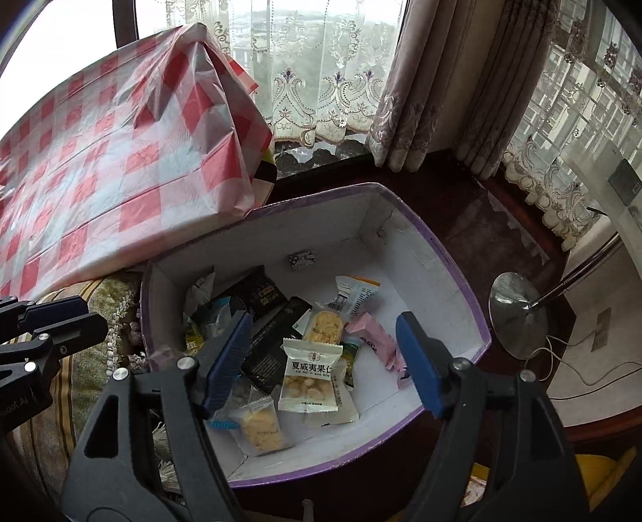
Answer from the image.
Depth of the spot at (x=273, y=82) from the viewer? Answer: 76.9 centimetres
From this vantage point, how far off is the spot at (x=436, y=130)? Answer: 112.7 centimetres
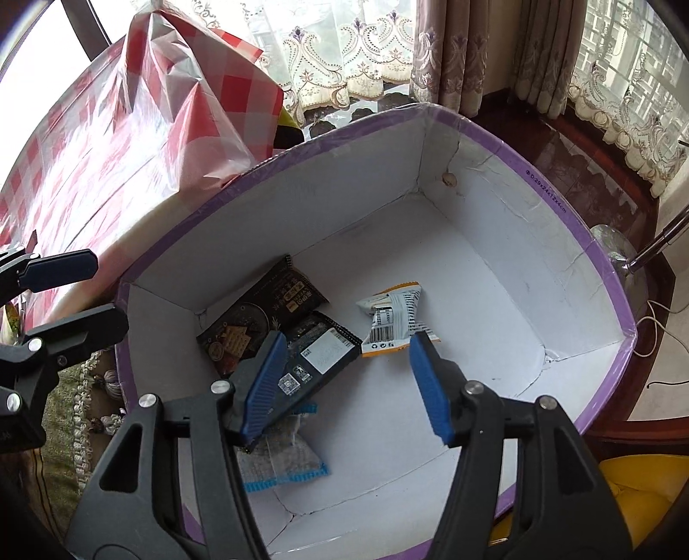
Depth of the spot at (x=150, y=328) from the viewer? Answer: 17.4 centimetres
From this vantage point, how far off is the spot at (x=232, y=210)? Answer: 18.4 centimetres
